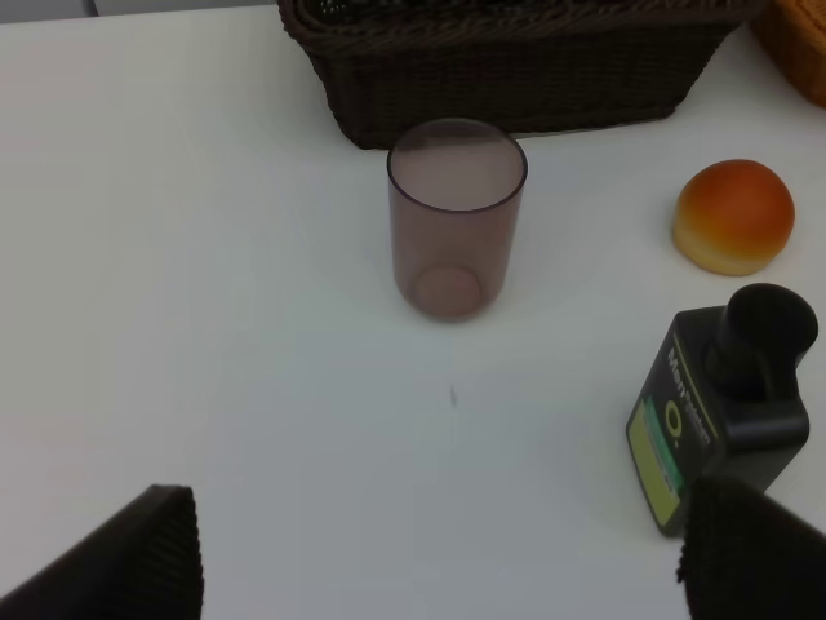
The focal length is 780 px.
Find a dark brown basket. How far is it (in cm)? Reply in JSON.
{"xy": [516, 78], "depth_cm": 47.9}
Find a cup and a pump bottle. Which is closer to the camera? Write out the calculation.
Cup: pixel (454, 217), depth ≈ 35.4 cm
Pump bottle: pixel (723, 407), depth ≈ 28.3 cm
Depths: 28.3 < 35.4
Closer to the camera: pump bottle
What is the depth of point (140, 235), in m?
0.47
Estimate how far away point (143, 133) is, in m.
0.53
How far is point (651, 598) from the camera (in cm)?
34.0
